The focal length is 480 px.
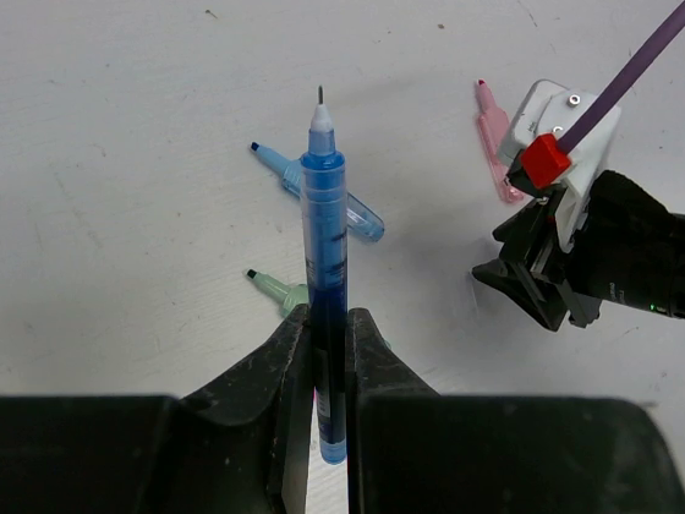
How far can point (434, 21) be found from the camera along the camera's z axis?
44.1cm

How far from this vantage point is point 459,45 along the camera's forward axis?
443 millimetres

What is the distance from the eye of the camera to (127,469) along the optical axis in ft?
0.114

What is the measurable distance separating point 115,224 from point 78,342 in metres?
0.078

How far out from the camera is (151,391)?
30.0cm

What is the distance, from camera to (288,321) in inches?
5.11

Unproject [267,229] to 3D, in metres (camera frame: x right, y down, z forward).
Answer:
(-0.054, -0.020, 0.347)

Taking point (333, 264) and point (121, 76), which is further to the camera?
point (121, 76)

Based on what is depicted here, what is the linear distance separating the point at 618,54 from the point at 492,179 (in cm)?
24.1

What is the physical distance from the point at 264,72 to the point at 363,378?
1.108 ft

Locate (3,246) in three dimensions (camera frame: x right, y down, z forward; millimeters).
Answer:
(-207, -6, 294)

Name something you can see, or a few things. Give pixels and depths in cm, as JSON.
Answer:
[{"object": "blue pen", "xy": [322, 229], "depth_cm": 10.7}]

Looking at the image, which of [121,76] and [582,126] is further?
[121,76]

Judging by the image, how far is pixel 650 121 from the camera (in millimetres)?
500

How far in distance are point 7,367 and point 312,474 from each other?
0.645 feet

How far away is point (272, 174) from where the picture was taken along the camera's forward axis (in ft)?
1.173

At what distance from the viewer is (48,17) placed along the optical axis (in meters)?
0.335

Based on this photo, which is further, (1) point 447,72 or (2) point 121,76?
(1) point 447,72
